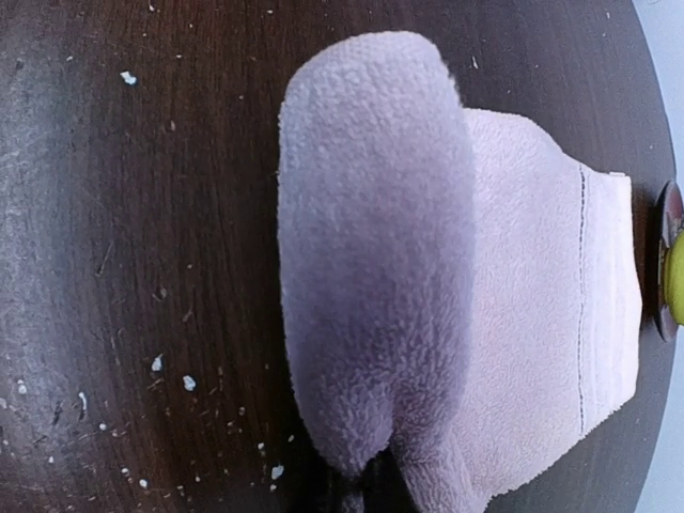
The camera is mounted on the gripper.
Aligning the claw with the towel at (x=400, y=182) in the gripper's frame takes 1cm to the right and 7cm up.
